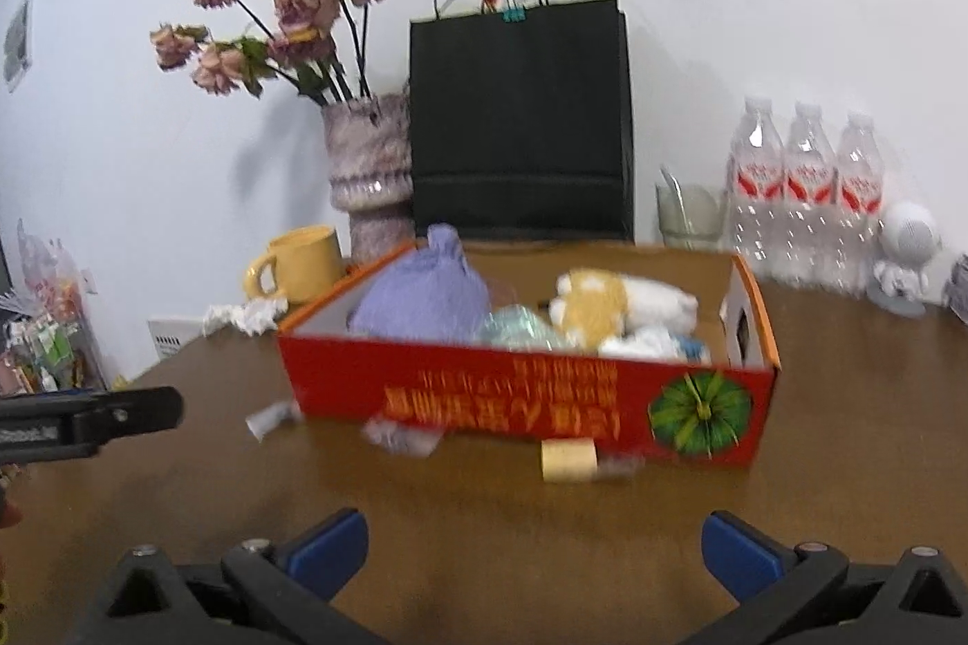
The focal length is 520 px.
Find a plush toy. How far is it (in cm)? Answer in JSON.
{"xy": [590, 307], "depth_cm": 38.8}
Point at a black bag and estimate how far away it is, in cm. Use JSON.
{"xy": [521, 110], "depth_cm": 49.7}
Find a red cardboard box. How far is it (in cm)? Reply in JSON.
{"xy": [656, 410], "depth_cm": 28.4}
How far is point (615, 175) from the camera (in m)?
0.499
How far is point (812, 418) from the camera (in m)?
0.337
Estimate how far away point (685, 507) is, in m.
0.273
